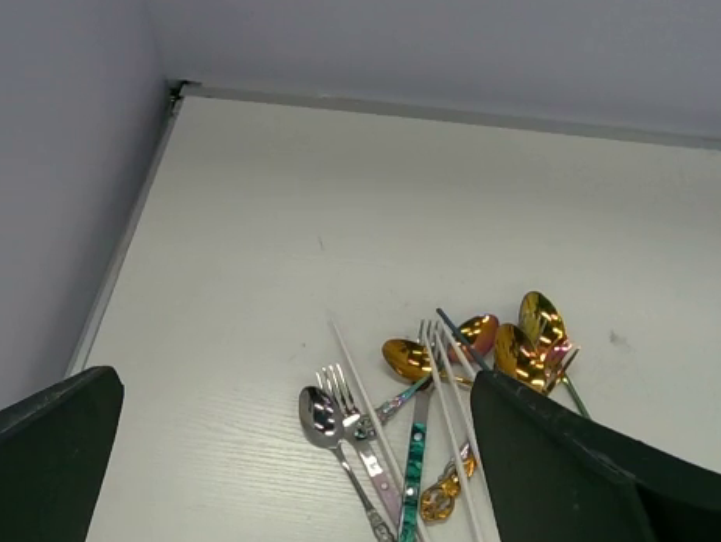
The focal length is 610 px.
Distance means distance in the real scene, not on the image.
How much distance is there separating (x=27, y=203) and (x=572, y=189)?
52.7 centimetres

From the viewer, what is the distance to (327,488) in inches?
18.99

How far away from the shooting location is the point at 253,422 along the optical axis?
51.1 centimetres

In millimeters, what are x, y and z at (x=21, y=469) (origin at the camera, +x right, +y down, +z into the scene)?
(-57, 33, 96)

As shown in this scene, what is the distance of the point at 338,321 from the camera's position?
0.57 m

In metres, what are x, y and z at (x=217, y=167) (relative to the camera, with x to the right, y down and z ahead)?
(-0.158, -0.113, 0.669)

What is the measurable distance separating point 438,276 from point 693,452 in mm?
263

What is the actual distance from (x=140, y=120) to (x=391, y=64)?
0.957 feet

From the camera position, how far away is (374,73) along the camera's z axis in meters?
0.71

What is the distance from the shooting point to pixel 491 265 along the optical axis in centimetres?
60.6

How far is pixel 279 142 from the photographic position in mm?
691

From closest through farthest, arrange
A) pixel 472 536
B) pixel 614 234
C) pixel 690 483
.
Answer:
pixel 690 483 → pixel 472 536 → pixel 614 234

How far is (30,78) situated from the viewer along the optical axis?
1.558 ft

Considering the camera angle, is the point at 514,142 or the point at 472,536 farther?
the point at 514,142

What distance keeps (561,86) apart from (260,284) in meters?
0.40

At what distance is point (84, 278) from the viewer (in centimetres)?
59.5

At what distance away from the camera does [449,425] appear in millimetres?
509

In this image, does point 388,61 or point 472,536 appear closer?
point 472,536

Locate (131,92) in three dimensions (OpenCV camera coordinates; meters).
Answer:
(-0.251, -0.196, 0.663)

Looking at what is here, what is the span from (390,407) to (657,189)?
14.97 inches

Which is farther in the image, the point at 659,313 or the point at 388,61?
the point at 388,61

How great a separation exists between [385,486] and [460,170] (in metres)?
0.35

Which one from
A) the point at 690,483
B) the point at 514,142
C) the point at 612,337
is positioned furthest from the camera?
the point at 514,142
